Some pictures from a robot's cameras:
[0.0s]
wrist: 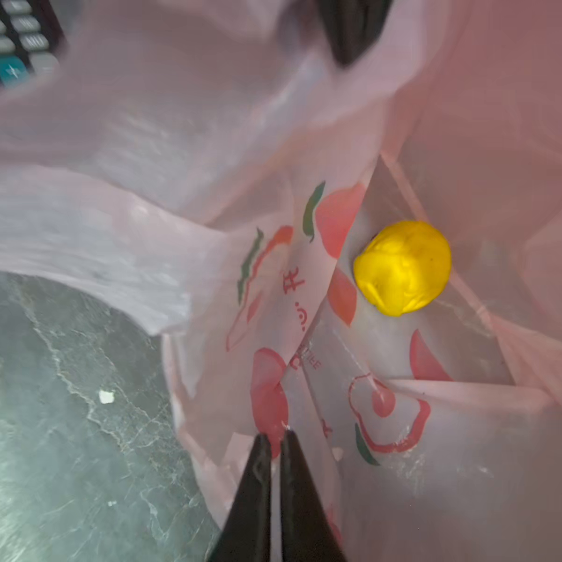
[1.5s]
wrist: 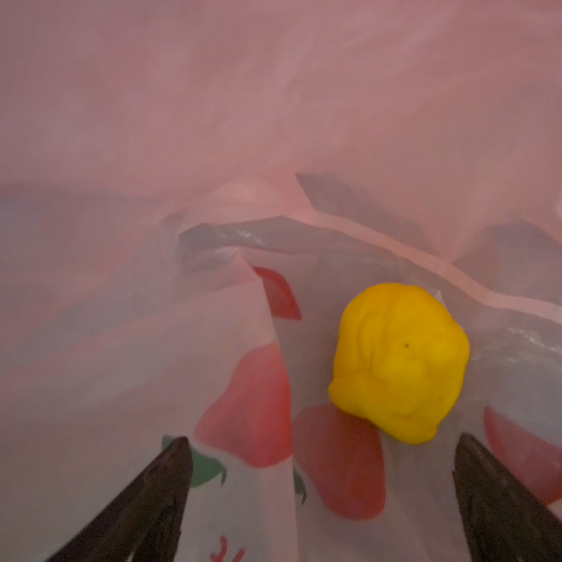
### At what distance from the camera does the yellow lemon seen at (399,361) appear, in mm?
140 mm

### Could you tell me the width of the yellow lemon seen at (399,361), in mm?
61 mm

